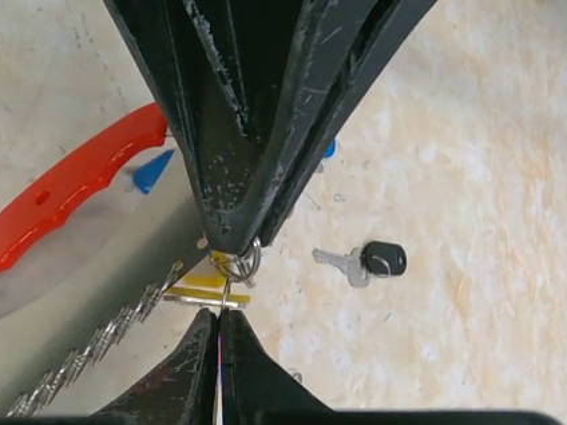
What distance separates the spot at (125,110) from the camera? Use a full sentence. The spot at (125,110) sits 24.8 cm from the camera.
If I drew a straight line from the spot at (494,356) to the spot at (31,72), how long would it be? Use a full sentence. distance from the spot at (494,356) to the spot at (31,72) is roughly 41.5 cm
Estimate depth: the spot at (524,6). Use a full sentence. The camera is separated from the spot at (524,6) by 55.6 cm.
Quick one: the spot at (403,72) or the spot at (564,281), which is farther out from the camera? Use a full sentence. Of the two, the spot at (564,281) and the spot at (403,72), the farther is the spot at (564,281).
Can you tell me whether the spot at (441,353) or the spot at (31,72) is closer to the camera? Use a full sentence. In this photo, of the spot at (441,353) and the spot at (31,72), the one closer to the camera is the spot at (31,72).
